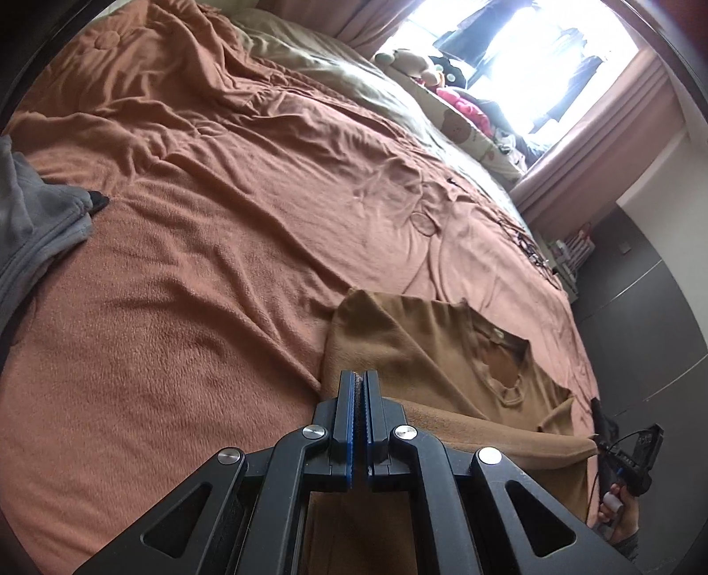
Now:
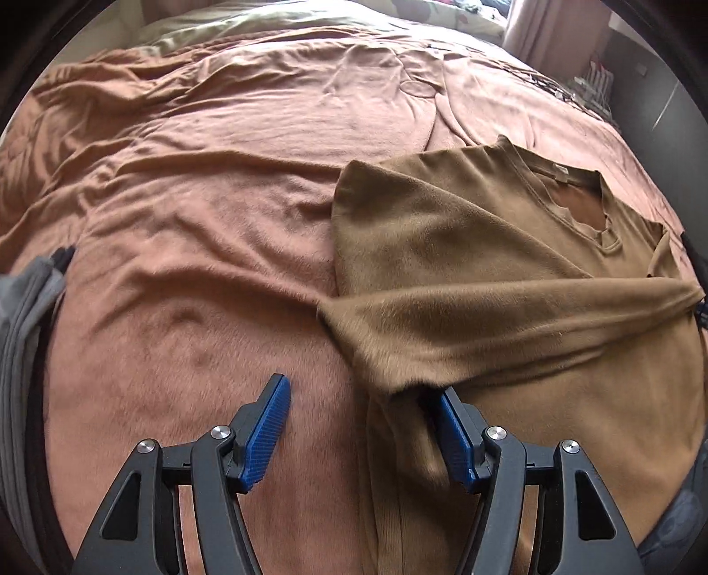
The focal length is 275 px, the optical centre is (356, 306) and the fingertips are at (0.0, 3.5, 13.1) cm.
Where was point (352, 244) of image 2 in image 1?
[341, 349]
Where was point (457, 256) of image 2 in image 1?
[399, 381]
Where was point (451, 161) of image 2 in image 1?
[421, 309]
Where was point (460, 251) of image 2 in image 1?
[402, 379]
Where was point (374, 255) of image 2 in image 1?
[352, 362]
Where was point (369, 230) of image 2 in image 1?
[354, 344]
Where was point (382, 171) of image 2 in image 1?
[374, 305]
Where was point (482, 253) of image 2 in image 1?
[415, 384]
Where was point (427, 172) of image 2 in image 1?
[401, 312]
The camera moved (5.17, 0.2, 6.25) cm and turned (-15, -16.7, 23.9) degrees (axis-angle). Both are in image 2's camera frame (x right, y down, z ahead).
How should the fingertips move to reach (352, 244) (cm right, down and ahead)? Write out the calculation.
Match in image 1: (341, 349)
Lens distortion: small
With the camera's turn undone = (341, 349) rotated by (15, 16.7, -23.9) degrees = (425, 264)
Shift in x = 425 − 352 = 73 px
Pixels from centre = 425 − 356 = 69 px
Depth = (focal length × move right − pixels from centre × move ahead) / shift = (275 × 5.17 − 69 × 6.25) / 73 = (1421.75 − 431.25) / 73 = 990.5 / 73 = 13.6 cm
Right of the camera = (x − centre x) × depth / focal length = (352 − 356) × 13.6 / 275 = -0.2 cm
Down from the camera = (y − centre y) × depth / focal length = (244 − 306) × 13.6 / 275 = -3.1 cm
Offset = (right, down, depth) − fingertips = (-0.2, -3.1, 13.6) − (0.0, 3.5, 13.1) = (-0.2, -6.6, 0.5) cm
Would the fingertips close on that exact spot? no
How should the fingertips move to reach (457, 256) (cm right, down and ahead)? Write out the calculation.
Match in image 1: (399, 381)
Lens distortion: small
With the camera's turn undone = (399, 381) rotated by (15, 16.7, -23.9) degrees = (498, 270)
Shift in x = 498 − 457 = 41 px
Pixels from centre = 498 − 356 = 142 px
Depth = (focal length × move right − pixels from centre × move ahead) / shift = (275 × 5.17 − 142 × 6.25) / 41 = (1421.75 − 887.5) / 41 = 534.25 / 41 = 13.0 cm
Right of the camera ≈ 5.1 cm
Down from the camera ≈ -2.5 cm
Offset = (right, down, depth) − fingertips = (5.1, -2.5, 13.0) − (0.0, 3.5, 13.1) = (5.1, -6.0, -0.1) cm
Would the fingertips close on that exact spot? no
